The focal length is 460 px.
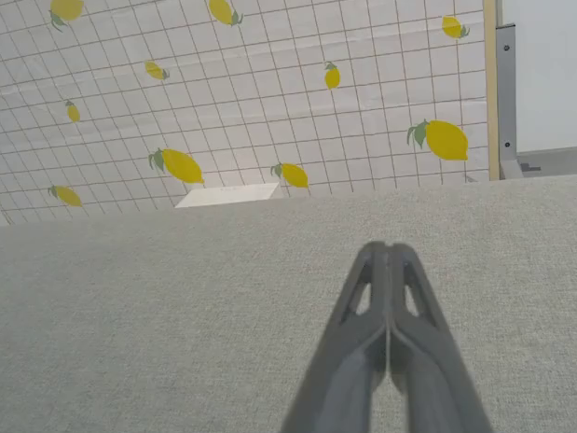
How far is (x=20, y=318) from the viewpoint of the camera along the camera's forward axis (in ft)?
1.292

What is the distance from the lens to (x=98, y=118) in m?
1.105

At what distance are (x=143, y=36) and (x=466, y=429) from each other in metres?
1.025

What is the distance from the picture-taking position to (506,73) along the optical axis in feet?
3.019

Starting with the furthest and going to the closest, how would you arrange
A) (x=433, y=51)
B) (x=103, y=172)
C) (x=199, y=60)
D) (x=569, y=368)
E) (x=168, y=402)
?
(x=103, y=172) > (x=199, y=60) > (x=433, y=51) > (x=168, y=402) > (x=569, y=368)

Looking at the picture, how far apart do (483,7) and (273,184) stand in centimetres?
55.4

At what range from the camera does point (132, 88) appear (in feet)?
3.392

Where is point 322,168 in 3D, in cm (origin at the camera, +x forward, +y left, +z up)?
(100.2, -7.6, 10.3)

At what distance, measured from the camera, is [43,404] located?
11.74 inches

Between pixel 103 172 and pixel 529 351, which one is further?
pixel 103 172

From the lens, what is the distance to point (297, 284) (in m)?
0.329

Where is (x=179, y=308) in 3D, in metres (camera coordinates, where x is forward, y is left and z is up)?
(0.343, 0.074, -0.064)

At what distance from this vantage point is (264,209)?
0.458 meters

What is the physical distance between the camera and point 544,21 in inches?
34.18

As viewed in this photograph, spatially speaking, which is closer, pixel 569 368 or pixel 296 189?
pixel 569 368

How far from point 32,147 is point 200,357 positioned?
1.099 m

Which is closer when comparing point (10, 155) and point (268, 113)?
point (268, 113)

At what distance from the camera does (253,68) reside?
93.0 cm

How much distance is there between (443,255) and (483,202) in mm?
88

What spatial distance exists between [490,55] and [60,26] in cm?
84.8

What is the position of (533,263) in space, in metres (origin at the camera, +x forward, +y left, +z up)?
(0.281, -0.161, -0.031)

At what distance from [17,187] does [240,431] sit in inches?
49.79

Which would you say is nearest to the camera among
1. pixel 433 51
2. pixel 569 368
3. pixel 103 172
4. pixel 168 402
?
pixel 569 368
